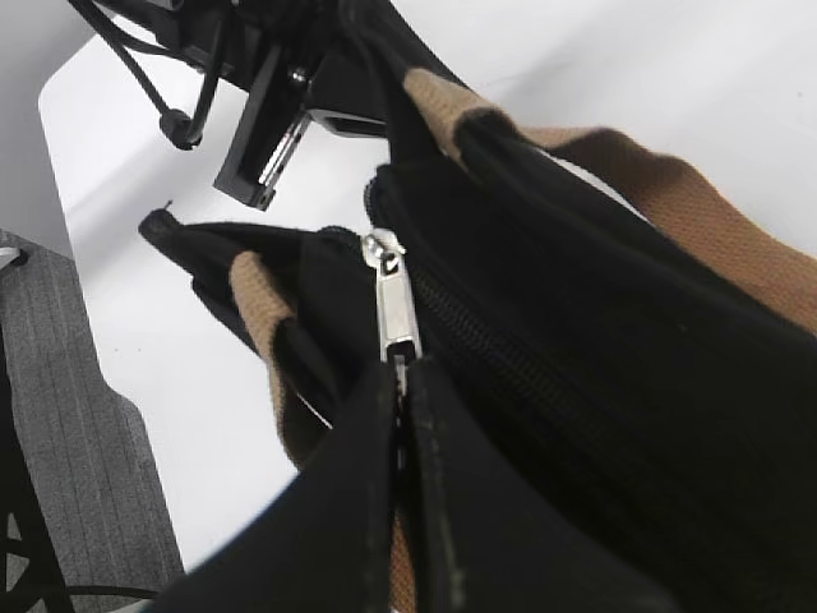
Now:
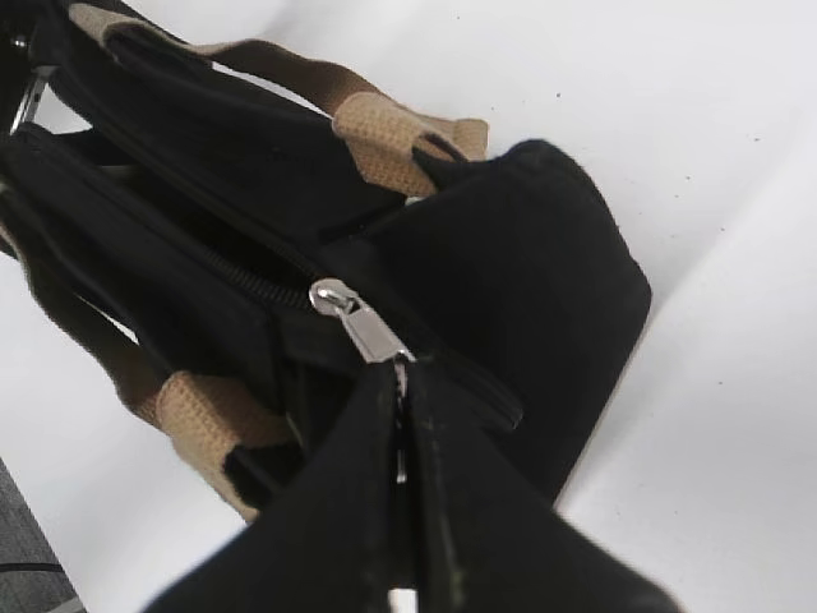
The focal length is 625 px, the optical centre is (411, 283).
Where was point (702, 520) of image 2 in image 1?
out of view
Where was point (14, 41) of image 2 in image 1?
[292, 73]
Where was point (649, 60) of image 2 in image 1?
out of view
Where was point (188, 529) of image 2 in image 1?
out of view
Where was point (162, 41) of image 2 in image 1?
[513, 132]
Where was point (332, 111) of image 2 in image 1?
[649, 213]
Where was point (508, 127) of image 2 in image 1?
out of view
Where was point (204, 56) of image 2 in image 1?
[553, 150]
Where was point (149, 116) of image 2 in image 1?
[520, 257]
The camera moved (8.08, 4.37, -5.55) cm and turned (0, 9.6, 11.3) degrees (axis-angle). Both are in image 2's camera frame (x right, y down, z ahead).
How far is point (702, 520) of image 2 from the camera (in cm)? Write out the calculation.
Match in image 1: out of view, so can't triangulate
Estimated depth ≈ 26.4 cm
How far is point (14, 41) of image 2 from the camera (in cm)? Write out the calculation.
Match in image 1: (292, 73)
Lens distortion: small
Without the rotation = (292, 73) rotated by (0, -9.6, -11.3) degrees = (137, 101)
Parallax in x = 137 − 14 = 123 px
Pixels from centre = 137 − 411 = -274 px
Depth = (focal length × move right − pixels from centre × move ahead) / parallax = (625 × 8.08 − (-274) × (-5.55)) / 123 = (5050 − 1520.7) / 123 = 3529.3 / 123 = 28.7 cm
